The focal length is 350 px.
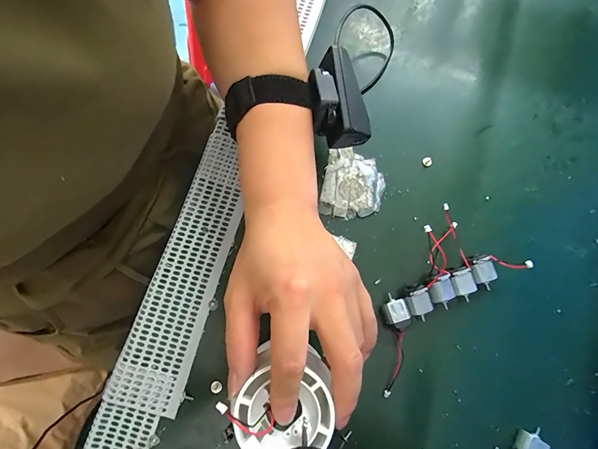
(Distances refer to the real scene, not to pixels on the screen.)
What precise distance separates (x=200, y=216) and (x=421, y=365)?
217 millimetres

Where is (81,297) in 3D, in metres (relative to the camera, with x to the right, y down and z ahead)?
(-0.195, 0.065, 0.311)

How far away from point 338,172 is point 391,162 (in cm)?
5.0

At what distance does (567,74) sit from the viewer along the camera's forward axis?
344mm

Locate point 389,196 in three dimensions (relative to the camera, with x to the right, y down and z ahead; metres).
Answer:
(0.080, -0.025, 0.309)

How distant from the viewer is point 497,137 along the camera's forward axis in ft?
1.080

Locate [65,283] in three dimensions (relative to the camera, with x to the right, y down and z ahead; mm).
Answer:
(-197, 50, 293)

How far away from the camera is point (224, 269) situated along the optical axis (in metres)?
0.288

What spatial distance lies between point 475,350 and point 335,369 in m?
0.155

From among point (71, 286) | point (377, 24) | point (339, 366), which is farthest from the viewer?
point (377, 24)

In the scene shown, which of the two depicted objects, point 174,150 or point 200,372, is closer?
point 200,372

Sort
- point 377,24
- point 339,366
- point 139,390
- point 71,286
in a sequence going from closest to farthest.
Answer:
1. point 339,366
2. point 139,390
3. point 71,286
4. point 377,24

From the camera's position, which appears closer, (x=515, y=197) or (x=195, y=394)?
(x=195, y=394)

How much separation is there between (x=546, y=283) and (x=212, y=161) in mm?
302

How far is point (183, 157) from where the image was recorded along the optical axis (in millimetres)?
316

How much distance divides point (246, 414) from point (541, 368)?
0.243 m

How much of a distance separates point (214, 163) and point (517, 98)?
0.987 ft

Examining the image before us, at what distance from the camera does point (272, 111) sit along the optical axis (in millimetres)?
234

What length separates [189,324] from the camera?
275 millimetres

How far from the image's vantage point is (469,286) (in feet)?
0.911

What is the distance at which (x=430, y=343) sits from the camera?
0.279 metres

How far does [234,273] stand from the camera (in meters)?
0.210

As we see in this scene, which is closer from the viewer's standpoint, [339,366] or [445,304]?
[339,366]
